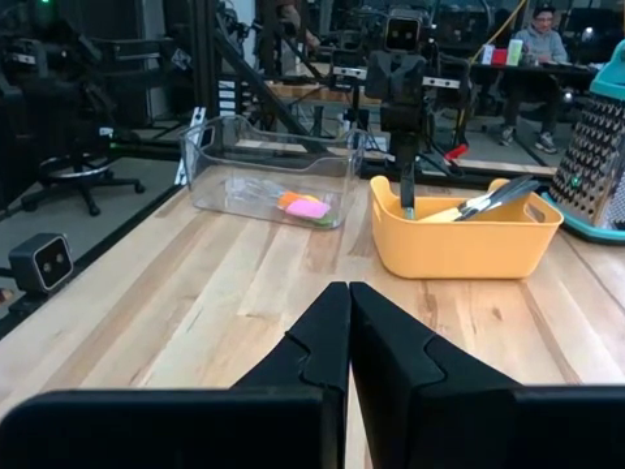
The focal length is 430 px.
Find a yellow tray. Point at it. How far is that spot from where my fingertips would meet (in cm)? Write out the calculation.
Where the fingertips would meet: pixel (358, 308), depth ~ 10.9 cm
Yellow tray: pixel (491, 246), depth ~ 46.0 cm
Forward = object depth - fingertip depth = 46.0 - 10.9 = 35.1 cm
Right of the fingertips ~ 17.8 cm
Down from the fingertips ~ -0.7 cm
Total distance = sqrt(forward**2 + right**2 + down**2) = sqrt(35.1**2 + 17.8**2 + (-0.7)**2) = 39.4 cm
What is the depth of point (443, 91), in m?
0.588
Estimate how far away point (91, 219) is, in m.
2.583
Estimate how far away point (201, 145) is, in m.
0.656
